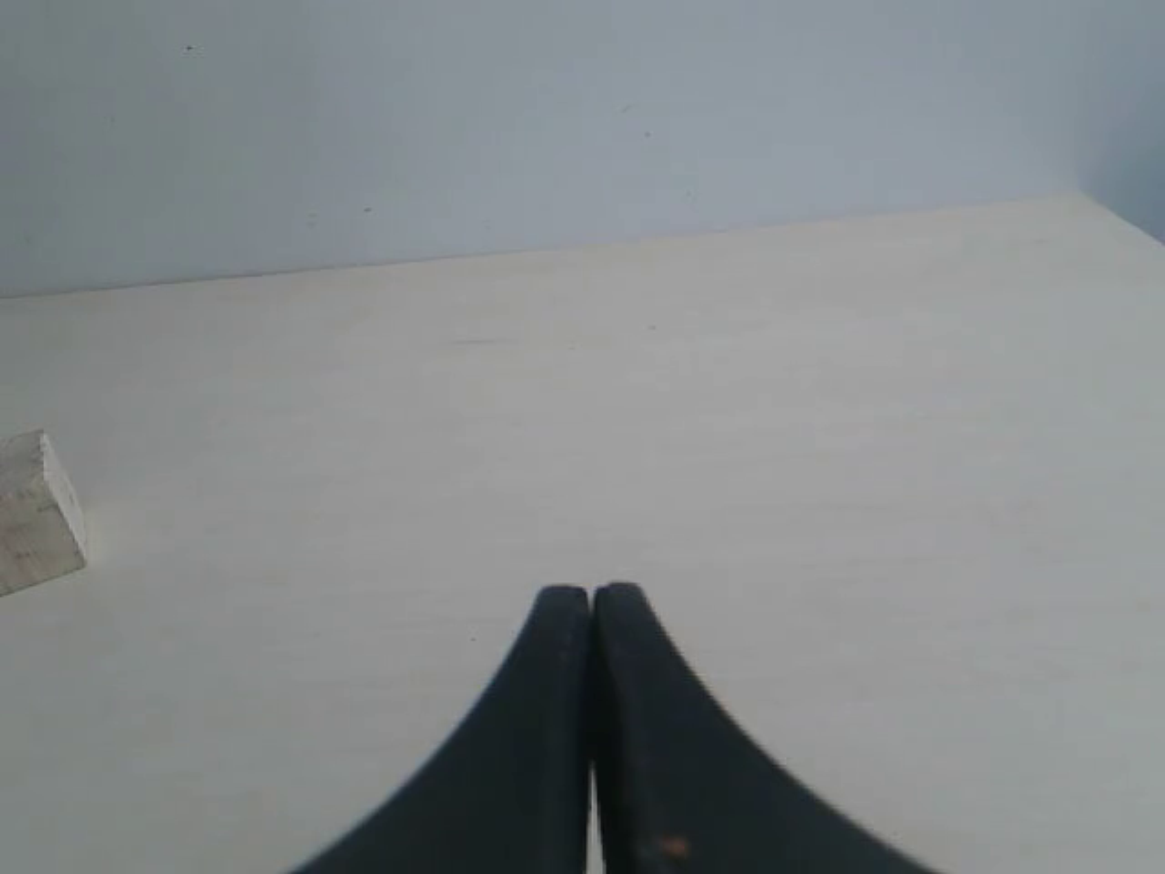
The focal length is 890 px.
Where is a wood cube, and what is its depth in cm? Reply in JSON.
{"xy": [37, 512], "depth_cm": 39.8}
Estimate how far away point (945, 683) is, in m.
0.325
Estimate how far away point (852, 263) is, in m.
0.632
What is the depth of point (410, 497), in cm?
44.3
